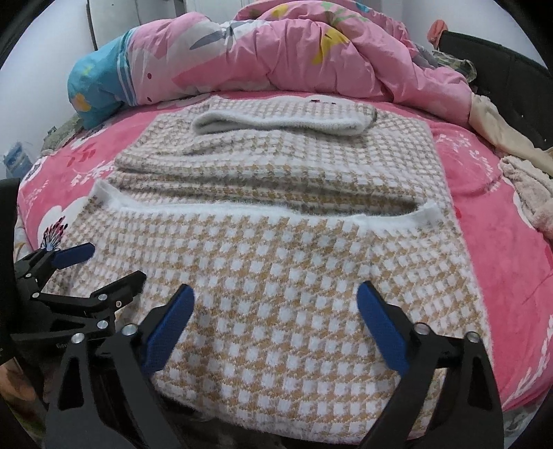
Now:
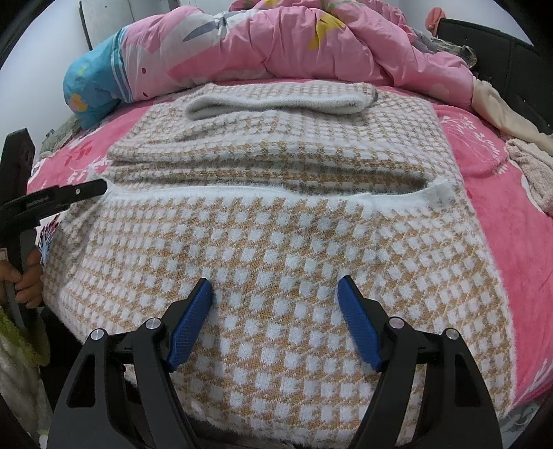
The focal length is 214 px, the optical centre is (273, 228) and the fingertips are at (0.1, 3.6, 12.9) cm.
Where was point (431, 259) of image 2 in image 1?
[417, 276]
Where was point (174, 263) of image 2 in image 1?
[186, 274]
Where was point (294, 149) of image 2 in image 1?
[298, 173]
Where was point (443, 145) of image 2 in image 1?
[436, 168]
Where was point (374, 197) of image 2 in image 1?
[369, 218]
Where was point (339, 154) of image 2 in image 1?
[338, 180]
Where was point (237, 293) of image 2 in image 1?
[246, 302]
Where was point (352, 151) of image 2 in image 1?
[350, 176]
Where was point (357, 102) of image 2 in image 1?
[357, 125]
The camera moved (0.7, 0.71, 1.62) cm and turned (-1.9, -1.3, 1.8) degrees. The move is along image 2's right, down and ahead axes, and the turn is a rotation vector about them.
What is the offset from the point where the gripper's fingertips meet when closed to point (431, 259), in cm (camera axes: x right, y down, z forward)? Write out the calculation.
Match in image 1: (417, 276)
Lens distortion: too large to triangulate
Depth ≈ 10.9 cm
Right of the camera ≈ 10.2 cm
Down from the camera ≈ 2.0 cm
Offset = (right, down, depth) - fingertips = (10.2, 2.0, 10.9) - (0.1, 3.6, 12.9) = (10.1, -1.6, -2.0) cm
Would the fingertips close on that exact spot? no
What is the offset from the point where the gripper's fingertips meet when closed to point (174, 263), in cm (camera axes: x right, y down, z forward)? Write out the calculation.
Match in image 1: (186, 274)
Lens distortion: too large to triangulate
Depth ≈ 12.2 cm
Right of the camera ≈ -6.2 cm
Down from the camera ≈ 2.1 cm
Offset = (right, down, depth) - fingertips = (-6.2, 2.1, 12.2) - (0.1, 3.6, 12.9) = (-6.3, -1.5, -0.7) cm
Would the fingertips close on that exact spot? no
